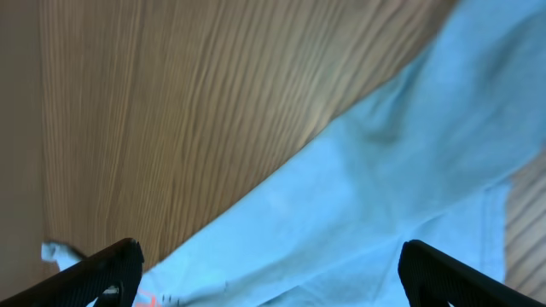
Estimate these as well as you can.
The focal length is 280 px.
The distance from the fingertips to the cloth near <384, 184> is 163 mm.
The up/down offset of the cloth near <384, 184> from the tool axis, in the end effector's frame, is 48 mm down.
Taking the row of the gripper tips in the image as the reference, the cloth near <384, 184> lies above it.
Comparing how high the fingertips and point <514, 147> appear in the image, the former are lower.
